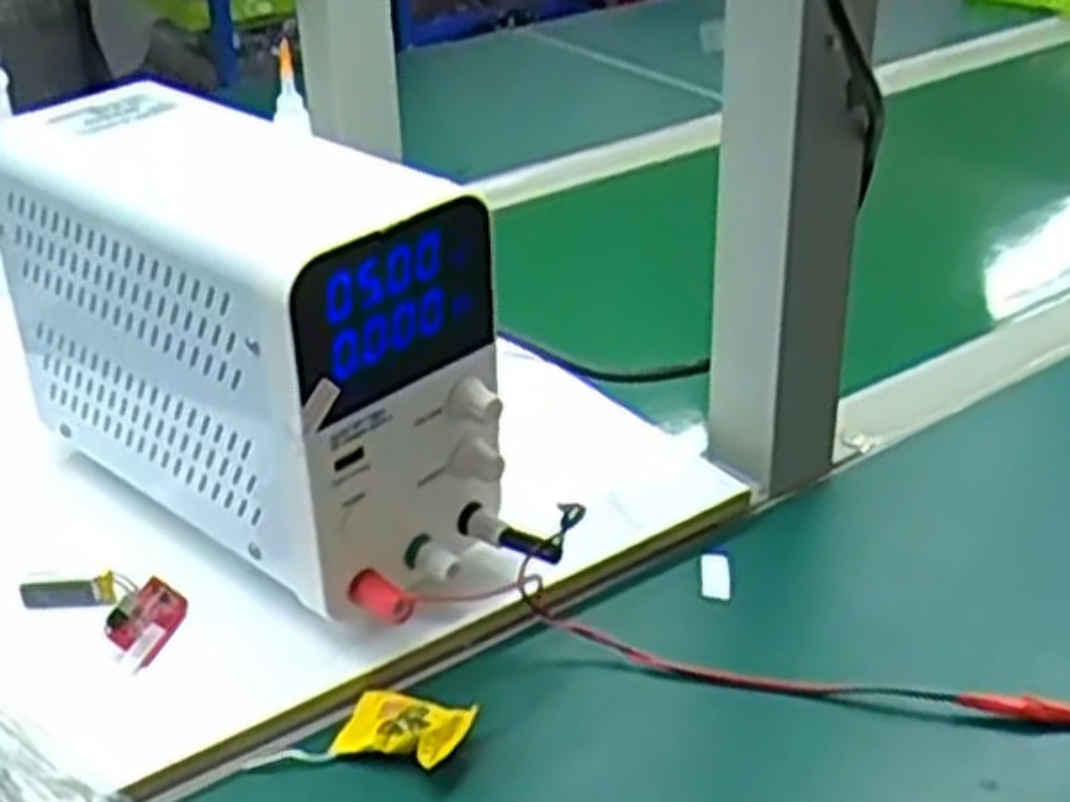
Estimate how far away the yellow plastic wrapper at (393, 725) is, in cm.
45.1
